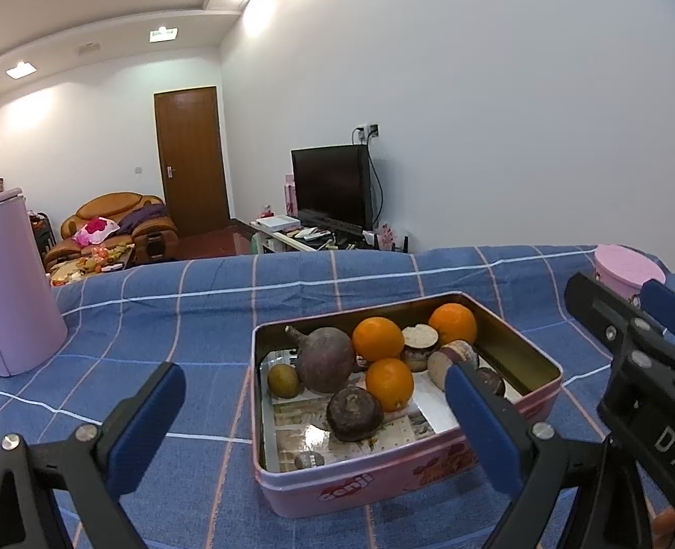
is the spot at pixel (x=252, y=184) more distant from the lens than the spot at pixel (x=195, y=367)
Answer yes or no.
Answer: Yes.
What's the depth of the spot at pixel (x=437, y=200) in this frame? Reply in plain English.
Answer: I'd say 4.5 feet.
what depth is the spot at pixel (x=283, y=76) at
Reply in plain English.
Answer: The camera is 7.4 feet from the spot at pixel (x=283, y=76).
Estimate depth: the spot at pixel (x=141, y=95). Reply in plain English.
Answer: The depth is 10.1 feet.
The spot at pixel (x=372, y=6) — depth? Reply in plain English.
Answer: Roughly 4.1 feet from the viewpoint.
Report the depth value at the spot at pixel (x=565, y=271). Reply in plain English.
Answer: About 1.1 feet from the camera.
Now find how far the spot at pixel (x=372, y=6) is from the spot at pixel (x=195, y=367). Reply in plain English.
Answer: Around 6.2 feet.
